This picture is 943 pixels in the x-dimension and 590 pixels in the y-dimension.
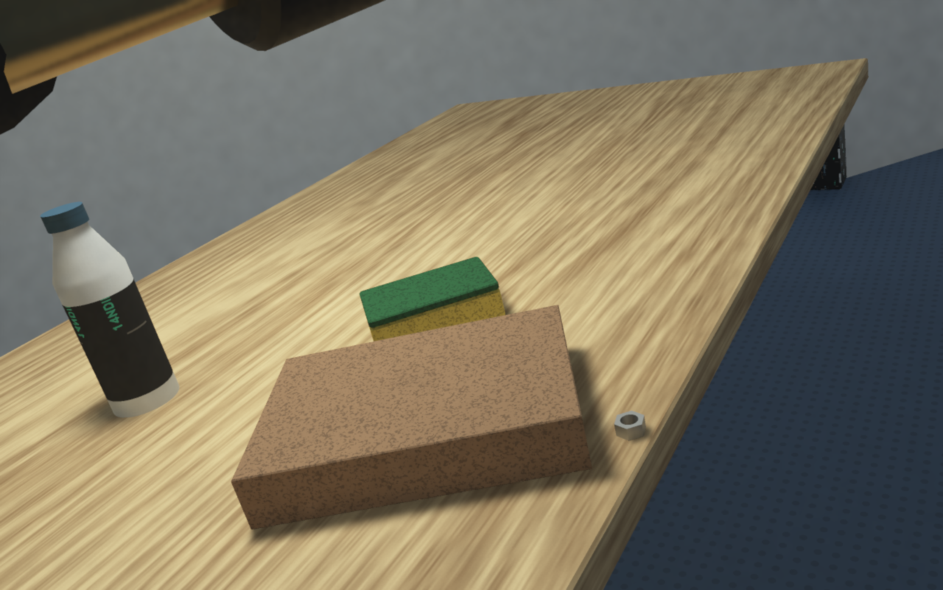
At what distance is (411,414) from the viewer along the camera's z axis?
47.9 cm

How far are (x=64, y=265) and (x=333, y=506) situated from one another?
291 millimetres

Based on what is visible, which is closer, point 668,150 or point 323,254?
point 323,254

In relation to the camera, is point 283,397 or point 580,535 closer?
point 580,535

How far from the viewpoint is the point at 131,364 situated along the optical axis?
62.6 centimetres

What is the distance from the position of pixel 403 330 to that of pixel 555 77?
7.814 feet

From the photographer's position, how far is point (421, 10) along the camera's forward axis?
266.9 cm

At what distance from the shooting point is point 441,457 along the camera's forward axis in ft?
1.477

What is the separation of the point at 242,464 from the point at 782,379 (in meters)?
1.893

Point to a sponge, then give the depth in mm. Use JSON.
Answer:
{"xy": [432, 300], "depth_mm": 628}

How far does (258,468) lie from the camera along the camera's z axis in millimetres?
463

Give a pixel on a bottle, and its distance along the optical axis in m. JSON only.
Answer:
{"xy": [108, 315], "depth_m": 0.608}

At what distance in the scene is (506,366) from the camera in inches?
19.89

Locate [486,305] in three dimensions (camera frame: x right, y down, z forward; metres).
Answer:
(0.012, 0.008, 0.636)

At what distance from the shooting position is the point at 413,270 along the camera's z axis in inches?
31.19

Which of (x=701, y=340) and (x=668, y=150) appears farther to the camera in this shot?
(x=668, y=150)

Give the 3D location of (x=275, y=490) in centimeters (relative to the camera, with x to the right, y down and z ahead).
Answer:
(-11.0, 11.0, 46.0)

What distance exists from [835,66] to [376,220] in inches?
27.08

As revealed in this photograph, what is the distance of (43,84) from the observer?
0.605ft
